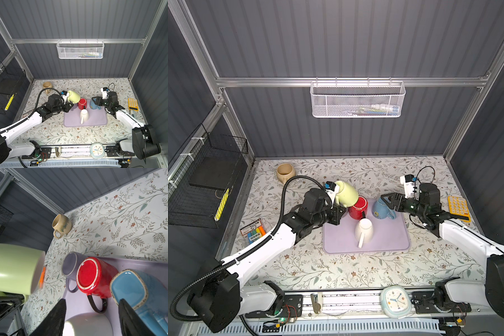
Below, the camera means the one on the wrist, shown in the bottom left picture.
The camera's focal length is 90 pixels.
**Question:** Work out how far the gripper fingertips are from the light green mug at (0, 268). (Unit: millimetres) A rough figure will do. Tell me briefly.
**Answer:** approx 153 mm

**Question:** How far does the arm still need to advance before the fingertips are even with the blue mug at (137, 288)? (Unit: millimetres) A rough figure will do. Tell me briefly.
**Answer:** 27 mm forward.

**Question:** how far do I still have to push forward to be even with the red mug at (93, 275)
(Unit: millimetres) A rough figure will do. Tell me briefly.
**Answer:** About 99 mm.

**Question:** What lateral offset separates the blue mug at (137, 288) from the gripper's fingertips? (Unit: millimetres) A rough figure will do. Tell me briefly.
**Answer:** 61 mm right, more or less.

